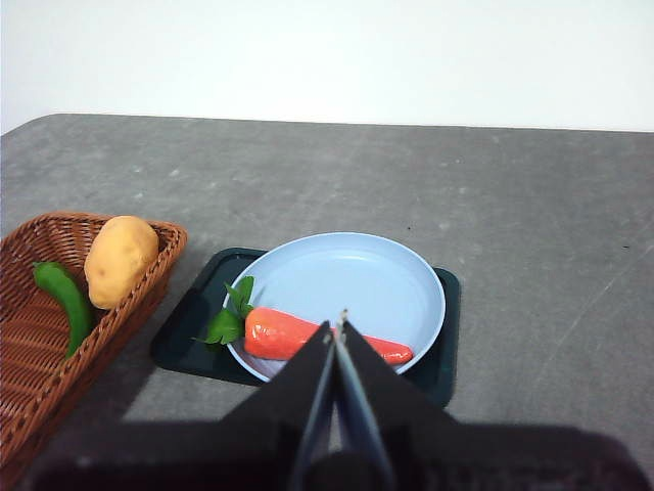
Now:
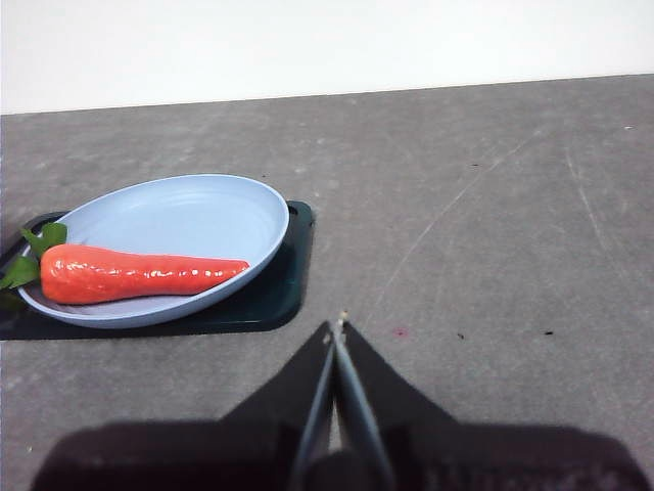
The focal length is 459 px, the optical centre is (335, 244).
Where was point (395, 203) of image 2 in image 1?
[541, 284]
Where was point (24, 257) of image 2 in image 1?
[225, 308]
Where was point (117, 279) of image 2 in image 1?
hidden
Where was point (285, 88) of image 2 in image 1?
[427, 117]
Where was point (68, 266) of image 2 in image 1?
[266, 331]
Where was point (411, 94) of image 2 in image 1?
[557, 136]
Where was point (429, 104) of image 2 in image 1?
[578, 154]
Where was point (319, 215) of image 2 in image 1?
[464, 287]
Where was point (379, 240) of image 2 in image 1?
[525, 330]
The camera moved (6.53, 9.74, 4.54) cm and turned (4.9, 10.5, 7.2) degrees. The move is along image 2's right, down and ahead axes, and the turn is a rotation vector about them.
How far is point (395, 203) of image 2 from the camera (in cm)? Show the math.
Same point in image 1: (541, 284)
Lens distortion: small
Corrected for the turn = (541, 284) rotated by (-4.9, -10.5, -7.2) degrees = (454, 300)
Disparity in y = 300 - 203 = 97 px
Pixels from centre = 300 - 244 = 56 px
Depth = (focal length * move down - pixels from centre * move ahead) / disparity = (459 * 9.74 - 56 * 4.54) / 97 = (4470.66 - 254.24) / 97 = 4216.42 / 97 = 43.5 cm
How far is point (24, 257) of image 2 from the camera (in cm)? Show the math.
Same point in image 1: (225, 308)
Lens distortion: small
Corrected for the turn = (225, 308) rotated by (-4.9, -10.5, -7.2) degrees = (141, 374)
Disparity in x = 141 - 24 = 117 px
Pixels from centre = 141 - 335 = -194 px
Depth = (focal length * move right - pixels from centre * move ahead) / disparity = (459 * 6.53 - (-194) * 4.54) / 117 = (2997.27 - (-880.76)) / 117 = 3878.03 / 117 = 33.1 cm
